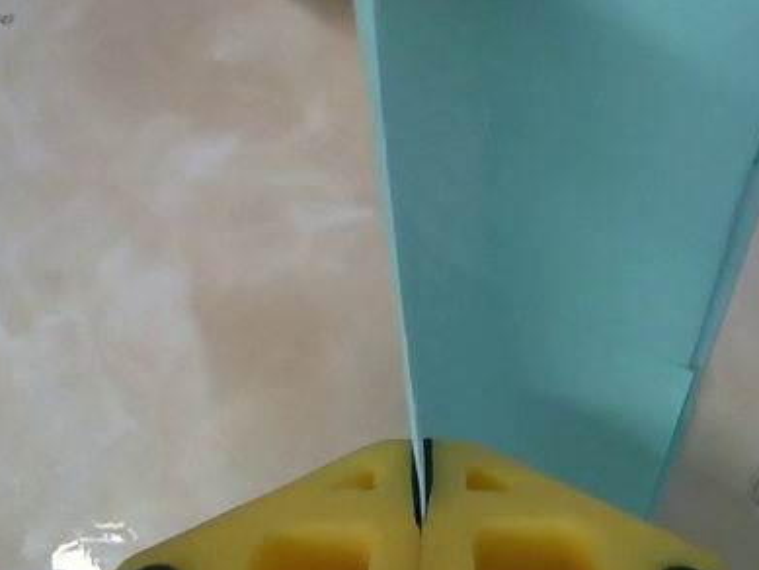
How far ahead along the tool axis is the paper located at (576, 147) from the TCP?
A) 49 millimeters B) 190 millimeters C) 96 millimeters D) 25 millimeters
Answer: A)
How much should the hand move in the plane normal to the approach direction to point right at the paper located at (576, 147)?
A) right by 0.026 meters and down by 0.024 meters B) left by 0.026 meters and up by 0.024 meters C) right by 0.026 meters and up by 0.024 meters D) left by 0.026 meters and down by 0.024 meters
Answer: C)
